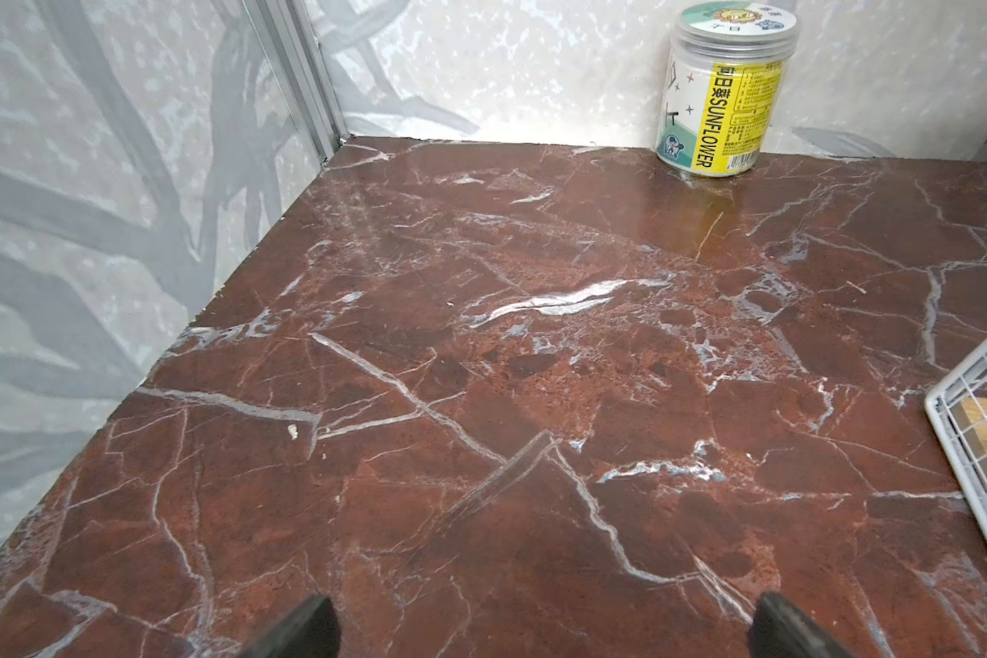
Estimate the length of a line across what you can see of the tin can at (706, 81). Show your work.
Real span ≈ 7.9 cm
Edges: (666, 70), (773, 101)
Apparent span = sqrt((773 - 666)^2 + (101 - 70)^2) = 111 px
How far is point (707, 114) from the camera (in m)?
0.303
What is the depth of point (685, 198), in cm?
31.7
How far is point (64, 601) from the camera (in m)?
0.163
